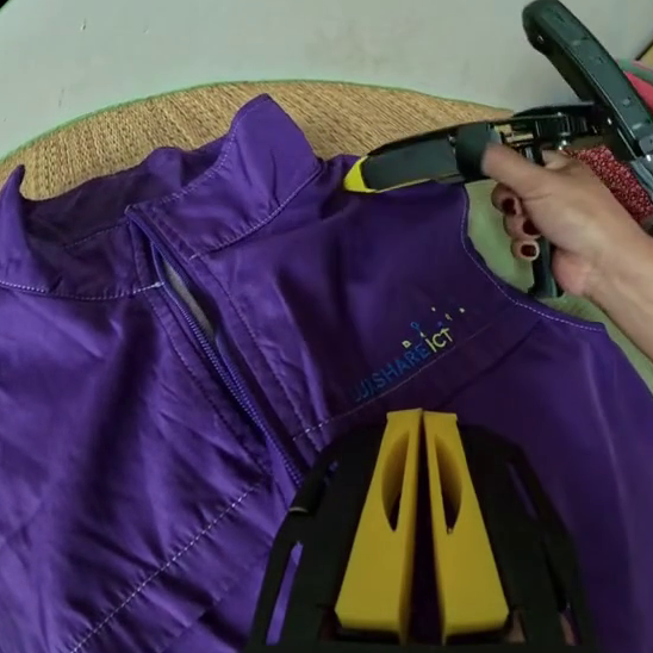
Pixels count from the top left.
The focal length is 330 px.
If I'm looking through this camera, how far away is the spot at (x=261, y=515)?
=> 15 centimeters.
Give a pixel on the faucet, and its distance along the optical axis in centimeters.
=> This image doesn't seem to have a faucet in it.
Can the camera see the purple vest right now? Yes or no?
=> Yes.
